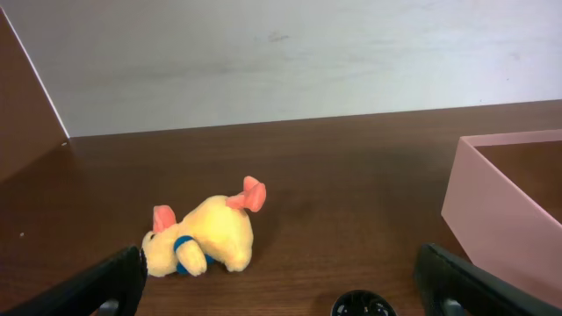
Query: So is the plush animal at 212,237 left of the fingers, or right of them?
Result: For the plush animal at 212,237, it's left.
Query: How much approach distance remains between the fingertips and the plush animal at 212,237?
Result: I'd say 149 millimeters.
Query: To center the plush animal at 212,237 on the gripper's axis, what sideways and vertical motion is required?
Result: Move the gripper 69 millimeters to the left and 122 millimeters down.
